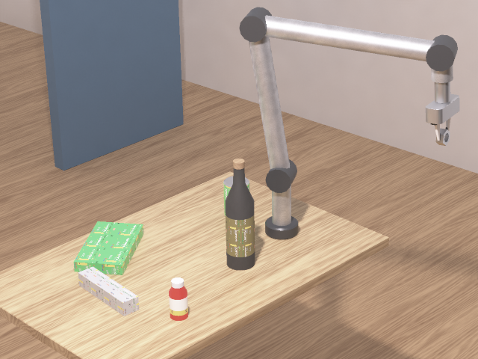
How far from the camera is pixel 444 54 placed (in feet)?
9.82

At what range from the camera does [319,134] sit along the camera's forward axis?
6.02m

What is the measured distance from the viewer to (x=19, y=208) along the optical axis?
534.6cm

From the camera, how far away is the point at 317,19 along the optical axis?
593.3 cm

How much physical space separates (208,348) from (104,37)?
1896mm

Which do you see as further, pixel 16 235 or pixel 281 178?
pixel 16 235

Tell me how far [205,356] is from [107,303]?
1.28m

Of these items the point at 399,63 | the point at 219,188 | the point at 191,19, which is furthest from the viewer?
the point at 191,19

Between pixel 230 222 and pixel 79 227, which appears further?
pixel 79 227

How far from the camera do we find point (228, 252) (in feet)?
10.44

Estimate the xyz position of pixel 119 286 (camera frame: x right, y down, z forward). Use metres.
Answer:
(-0.303, 0.269, 3.049)

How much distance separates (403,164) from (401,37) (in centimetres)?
269.0

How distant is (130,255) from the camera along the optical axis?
127.70 inches

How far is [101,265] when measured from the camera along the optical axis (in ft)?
10.42

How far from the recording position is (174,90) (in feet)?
19.84

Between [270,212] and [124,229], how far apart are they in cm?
43.7

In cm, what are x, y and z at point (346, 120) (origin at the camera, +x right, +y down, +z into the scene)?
(53.5, -29.3, 602.6)

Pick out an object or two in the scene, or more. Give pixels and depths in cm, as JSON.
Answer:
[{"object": "box", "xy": [108, 291], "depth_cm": 302.7}]
